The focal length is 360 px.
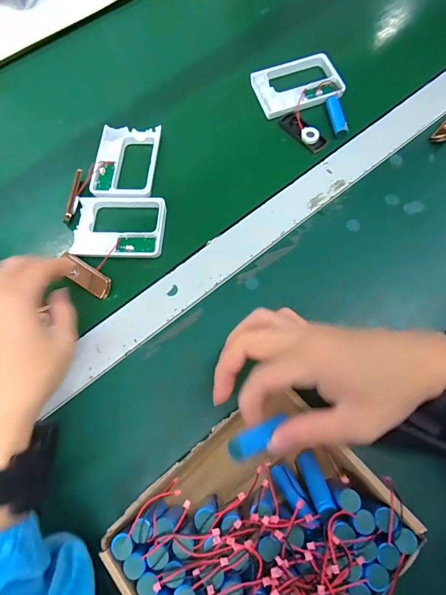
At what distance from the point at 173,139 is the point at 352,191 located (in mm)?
219

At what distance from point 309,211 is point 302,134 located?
0.336 ft

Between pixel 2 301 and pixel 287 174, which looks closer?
pixel 2 301

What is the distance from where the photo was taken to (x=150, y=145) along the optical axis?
1.348ft

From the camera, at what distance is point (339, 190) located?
377 millimetres

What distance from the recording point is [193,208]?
44.3 cm

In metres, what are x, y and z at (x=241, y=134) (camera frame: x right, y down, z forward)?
(0.022, -0.192, 0.425)

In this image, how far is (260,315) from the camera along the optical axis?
26.1 centimetres

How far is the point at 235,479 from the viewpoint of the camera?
28.4 centimetres

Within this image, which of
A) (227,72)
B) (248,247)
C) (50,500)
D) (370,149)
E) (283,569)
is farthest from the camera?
(227,72)

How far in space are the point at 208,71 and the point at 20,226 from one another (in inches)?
12.32

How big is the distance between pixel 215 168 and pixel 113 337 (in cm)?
23.5

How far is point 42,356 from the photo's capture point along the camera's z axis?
23.9 centimetres

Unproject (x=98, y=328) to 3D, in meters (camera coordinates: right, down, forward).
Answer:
(-0.118, 0.030, 0.342)

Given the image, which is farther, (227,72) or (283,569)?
(227,72)

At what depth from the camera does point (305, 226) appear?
0.368 metres

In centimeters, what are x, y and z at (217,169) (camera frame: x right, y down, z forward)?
(-0.6, -15.5, 43.3)

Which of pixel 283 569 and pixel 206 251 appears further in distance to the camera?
pixel 206 251

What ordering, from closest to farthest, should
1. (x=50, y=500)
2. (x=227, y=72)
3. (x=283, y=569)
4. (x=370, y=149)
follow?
(x=283, y=569), (x=50, y=500), (x=370, y=149), (x=227, y=72)

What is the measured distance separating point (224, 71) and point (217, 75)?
0.057 ft

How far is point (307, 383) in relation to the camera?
0.707ft

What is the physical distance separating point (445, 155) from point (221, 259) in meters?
0.271

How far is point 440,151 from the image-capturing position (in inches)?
15.45
